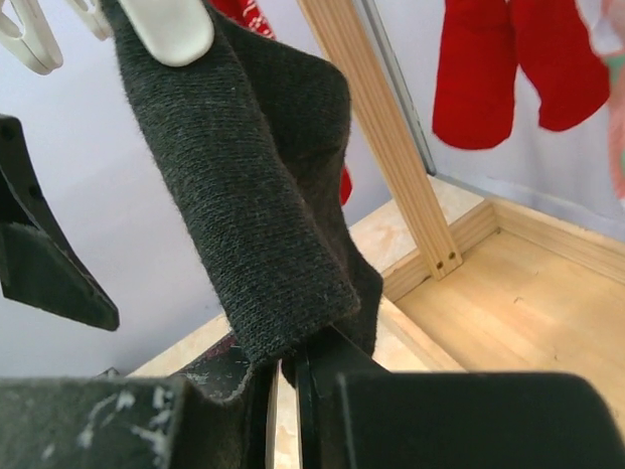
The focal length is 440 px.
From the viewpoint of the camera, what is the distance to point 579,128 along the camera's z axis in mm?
529

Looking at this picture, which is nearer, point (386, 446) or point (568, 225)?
point (386, 446)

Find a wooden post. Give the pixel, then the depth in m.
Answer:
[377, 143], 0.499 m

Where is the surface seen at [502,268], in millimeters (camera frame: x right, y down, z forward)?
(250, 44, 577)

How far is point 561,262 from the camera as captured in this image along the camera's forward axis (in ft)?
1.78

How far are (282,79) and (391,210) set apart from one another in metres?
0.73

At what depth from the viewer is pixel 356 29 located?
44.5cm

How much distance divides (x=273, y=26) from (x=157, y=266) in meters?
0.46

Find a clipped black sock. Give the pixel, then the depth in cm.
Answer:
(261, 203), 9.0 cm

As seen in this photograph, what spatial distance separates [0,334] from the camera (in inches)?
28.22

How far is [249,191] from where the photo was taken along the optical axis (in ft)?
0.29

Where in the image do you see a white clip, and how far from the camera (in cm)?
[166,22], 8.6 cm

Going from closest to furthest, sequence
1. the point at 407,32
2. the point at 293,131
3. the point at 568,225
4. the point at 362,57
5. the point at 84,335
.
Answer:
1. the point at 293,131
2. the point at 362,57
3. the point at 568,225
4. the point at 407,32
5. the point at 84,335

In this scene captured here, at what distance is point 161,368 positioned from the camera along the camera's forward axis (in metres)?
0.75

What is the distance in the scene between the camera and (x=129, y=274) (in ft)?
2.51

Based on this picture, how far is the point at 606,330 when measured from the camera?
1.473ft

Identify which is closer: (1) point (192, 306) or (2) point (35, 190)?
(2) point (35, 190)

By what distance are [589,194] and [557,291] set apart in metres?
0.15

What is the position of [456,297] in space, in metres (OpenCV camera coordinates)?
(0.188, 0.082, 0.574)

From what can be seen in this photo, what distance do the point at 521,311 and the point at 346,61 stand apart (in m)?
0.35
